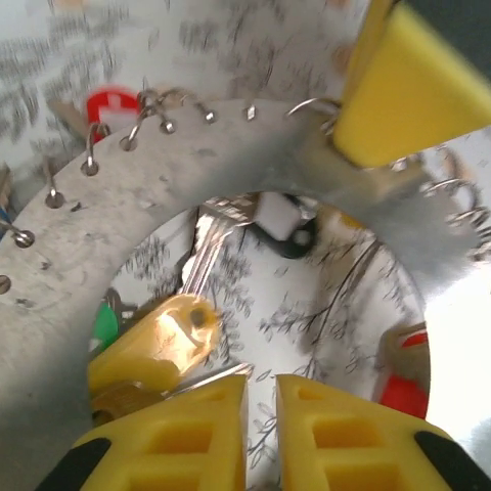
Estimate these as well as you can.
Question: Is it wrong to say that the red tag seen at (112,106) sits left of the small key seen at (225,214) from the camera's point of view?
Answer: no

Question: Which of the small key seen at (225,214) or the red tag seen at (112,106) would a wiper moving downward from the image's top border reach sooner?
Answer: the red tag

Question: Relative to the red tag seen at (112,106), is a rightward gripper move in the camera view a move away from or toward it?
Answer: away from

